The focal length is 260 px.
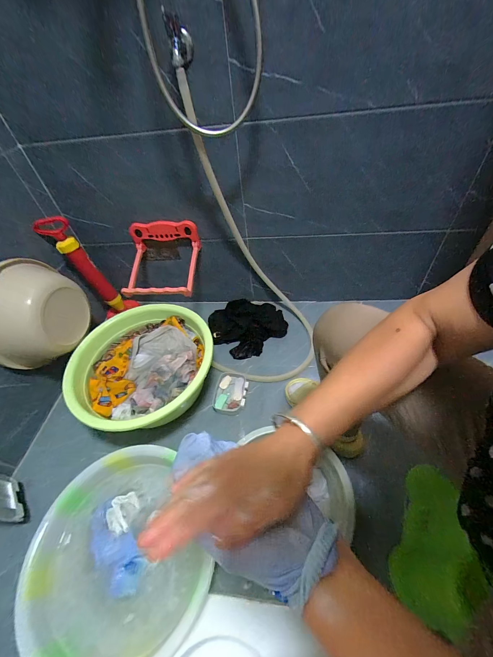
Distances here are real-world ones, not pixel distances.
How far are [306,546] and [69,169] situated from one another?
1.026 metres

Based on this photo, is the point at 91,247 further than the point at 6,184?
Yes

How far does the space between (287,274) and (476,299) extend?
0.769 m

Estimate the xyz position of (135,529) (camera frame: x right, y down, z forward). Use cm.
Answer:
(-23.4, 42.5, 55.8)

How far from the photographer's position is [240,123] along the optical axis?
606mm

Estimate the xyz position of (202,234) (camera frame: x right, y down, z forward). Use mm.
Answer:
(-146, -313, 881)

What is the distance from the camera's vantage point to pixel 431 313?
0.879 feet

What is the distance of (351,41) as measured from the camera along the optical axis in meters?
0.353

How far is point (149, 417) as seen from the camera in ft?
2.013

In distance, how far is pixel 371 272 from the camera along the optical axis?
0.938 m

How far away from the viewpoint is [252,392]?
0.794 meters

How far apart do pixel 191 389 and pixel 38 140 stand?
0.799 meters

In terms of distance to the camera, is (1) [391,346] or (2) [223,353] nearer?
(1) [391,346]

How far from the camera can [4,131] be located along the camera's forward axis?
71.0 cm

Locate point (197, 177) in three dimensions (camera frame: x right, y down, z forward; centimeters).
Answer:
(-12.9, -39.9, 69.7)

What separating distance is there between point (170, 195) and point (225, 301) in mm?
447

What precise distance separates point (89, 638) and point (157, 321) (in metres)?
0.697

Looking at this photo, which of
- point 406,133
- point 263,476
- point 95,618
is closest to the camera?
point 263,476

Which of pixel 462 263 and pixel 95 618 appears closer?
pixel 95 618

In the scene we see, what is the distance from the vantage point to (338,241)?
0.867 meters

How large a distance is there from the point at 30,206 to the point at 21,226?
66 millimetres

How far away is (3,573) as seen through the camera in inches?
22.35

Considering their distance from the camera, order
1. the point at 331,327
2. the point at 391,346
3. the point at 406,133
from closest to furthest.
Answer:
1. the point at 391,346
2. the point at 331,327
3. the point at 406,133
